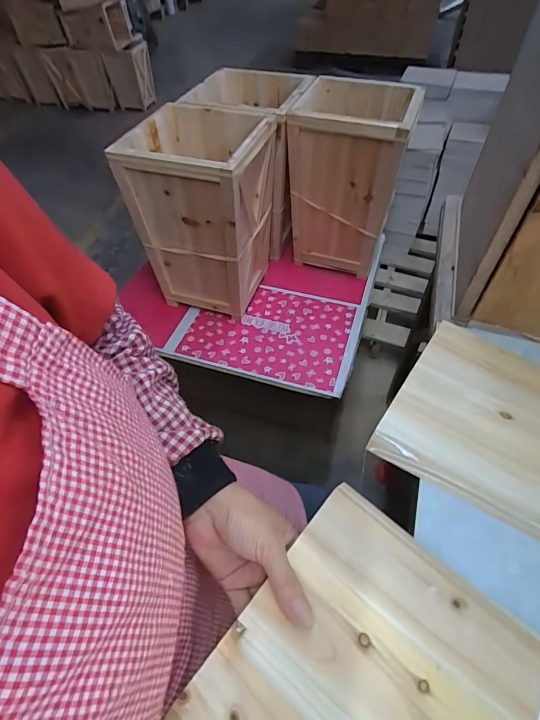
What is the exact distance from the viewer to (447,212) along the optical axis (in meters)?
0.765

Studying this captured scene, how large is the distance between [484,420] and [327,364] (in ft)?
1.459

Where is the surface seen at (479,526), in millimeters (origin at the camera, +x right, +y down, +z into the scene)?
(207, 164, 387)

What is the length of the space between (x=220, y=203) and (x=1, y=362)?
2.017 ft

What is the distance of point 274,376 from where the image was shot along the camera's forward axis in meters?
0.853

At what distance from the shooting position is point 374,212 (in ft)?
2.934

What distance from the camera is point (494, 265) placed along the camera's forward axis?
1.637 feet

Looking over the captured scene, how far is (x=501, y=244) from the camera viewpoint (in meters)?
0.478

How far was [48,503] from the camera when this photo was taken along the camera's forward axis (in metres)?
0.145

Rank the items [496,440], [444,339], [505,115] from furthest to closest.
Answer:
[505,115] → [444,339] → [496,440]

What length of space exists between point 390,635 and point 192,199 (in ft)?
2.297

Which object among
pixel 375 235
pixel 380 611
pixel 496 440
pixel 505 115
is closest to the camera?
pixel 380 611

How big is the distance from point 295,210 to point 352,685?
3.002ft

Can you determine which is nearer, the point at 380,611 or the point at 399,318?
the point at 380,611

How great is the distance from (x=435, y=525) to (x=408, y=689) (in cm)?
14.5

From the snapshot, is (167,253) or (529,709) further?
(167,253)

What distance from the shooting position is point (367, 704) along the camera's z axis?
0.277m

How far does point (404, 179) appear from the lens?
138.8cm

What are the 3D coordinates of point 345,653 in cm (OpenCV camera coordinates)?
(5.7, 22.0, 29.5)

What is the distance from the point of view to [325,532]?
1.138 feet

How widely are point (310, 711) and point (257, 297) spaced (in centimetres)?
84.8

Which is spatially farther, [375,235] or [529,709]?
[375,235]

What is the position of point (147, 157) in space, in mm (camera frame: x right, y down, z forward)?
(-213, -352, 682)
